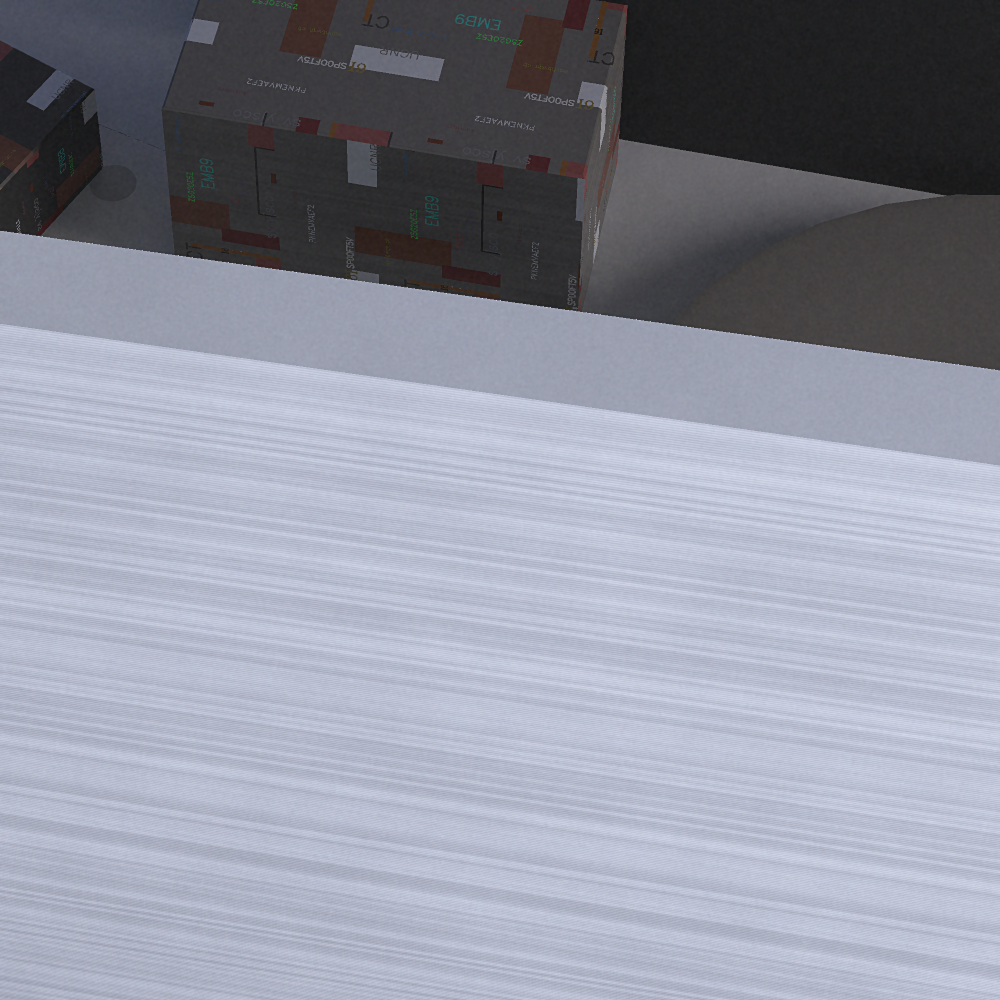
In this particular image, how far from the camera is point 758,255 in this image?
1146mm

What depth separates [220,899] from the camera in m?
0.80

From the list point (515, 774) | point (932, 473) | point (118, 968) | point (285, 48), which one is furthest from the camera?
point (285, 48)

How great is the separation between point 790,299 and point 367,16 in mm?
156

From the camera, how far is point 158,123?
1205 millimetres

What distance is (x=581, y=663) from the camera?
699mm

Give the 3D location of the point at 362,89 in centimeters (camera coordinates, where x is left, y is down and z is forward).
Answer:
(4.1, -12.3, 111.5)

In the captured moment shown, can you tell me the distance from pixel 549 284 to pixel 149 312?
506 mm

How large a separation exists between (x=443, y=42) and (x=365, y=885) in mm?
406

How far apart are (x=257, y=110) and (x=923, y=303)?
0.22 m

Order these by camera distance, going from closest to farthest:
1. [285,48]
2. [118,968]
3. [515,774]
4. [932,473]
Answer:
[932,473] < [515,774] < [118,968] < [285,48]

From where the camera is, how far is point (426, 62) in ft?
3.68

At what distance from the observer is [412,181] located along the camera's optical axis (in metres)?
1.11

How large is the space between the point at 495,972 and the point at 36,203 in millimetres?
432

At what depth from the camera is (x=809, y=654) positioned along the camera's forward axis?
0.68m

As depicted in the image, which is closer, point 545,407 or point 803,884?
point 545,407

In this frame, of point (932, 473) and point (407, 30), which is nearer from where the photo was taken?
point (932, 473)

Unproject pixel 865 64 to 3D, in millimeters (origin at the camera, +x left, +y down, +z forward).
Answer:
(-113, -135, 1151)

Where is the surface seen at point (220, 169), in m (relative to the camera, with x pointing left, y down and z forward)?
(0.085, -0.100, 1.128)

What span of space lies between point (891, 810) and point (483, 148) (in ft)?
1.38

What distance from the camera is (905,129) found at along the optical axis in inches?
46.12

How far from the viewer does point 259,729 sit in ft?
2.42

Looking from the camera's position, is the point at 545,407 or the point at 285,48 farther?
the point at 285,48
